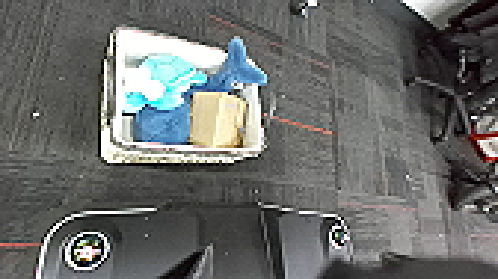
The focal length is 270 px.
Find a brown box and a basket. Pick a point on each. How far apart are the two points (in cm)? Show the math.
Brown box: at (217, 108), depth ≈ 64.9 cm
Basket: at (134, 43), depth ≈ 64.2 cm
Offset across the image ≈ 25.6 cm
Depth offset = 64.9 - 64.2 = 0.7 cm
Straight-line distance = sqrt(offset across the image^2 + depth offset^2) = sqrt(25.6^2 + 0.7^2) = 25.6 cm
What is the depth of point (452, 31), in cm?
188.3
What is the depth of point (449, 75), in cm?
188.2
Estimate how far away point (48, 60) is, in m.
0.654
